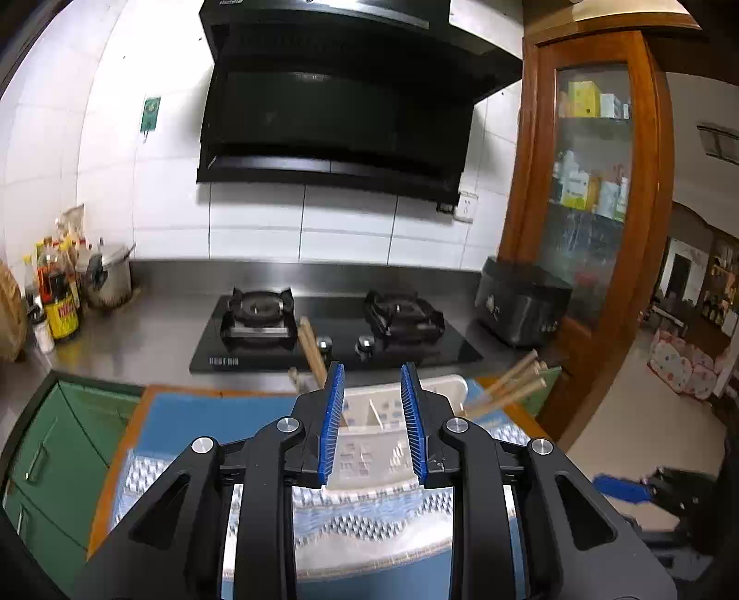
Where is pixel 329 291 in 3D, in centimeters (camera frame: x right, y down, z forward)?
(-15.6, -2.7, 102.2)

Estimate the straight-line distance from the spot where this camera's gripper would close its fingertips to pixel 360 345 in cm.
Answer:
57.8

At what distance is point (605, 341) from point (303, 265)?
1068mm

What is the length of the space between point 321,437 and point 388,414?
302mm

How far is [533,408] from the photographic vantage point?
845 mm

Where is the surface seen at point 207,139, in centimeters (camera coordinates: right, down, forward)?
(-49.2, -47.5, 64.8)

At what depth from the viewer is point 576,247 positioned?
33.55 inches

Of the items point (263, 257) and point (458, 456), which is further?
point (263, 257)

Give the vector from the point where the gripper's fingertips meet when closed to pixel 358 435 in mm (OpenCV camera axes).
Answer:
(-14, 106, 138)

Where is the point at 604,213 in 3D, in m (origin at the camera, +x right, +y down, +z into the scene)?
(0.811, -0.297, 0.717)

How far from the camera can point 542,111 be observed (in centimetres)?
84.9

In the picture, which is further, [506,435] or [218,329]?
[218,329]

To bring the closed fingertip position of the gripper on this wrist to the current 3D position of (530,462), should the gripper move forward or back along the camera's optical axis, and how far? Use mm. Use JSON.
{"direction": "back", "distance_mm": 70}

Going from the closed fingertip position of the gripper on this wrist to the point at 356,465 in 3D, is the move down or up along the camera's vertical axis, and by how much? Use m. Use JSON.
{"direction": "down", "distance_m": 0.161}

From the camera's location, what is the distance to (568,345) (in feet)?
2.727

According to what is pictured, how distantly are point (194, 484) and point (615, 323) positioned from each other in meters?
1.024

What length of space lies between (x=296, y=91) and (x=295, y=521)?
990 millimetres

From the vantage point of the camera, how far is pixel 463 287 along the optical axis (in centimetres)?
118.1

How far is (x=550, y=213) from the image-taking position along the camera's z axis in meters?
0.953

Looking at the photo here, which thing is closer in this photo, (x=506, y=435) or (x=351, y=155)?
(x=506, y=435)

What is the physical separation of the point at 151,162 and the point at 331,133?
642 mm

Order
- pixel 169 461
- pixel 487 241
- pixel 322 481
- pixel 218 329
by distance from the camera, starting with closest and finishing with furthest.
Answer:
pixel 322 481
pixel 169 461
pixel 218 329
pixel 487 241

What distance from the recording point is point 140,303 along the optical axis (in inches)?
28.24

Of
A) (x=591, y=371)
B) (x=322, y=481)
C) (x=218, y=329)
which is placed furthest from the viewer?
(x=591, y=371)

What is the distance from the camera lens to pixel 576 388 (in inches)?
31.00

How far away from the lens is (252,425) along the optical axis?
16.08 inches

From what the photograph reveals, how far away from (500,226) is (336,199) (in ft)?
2.374
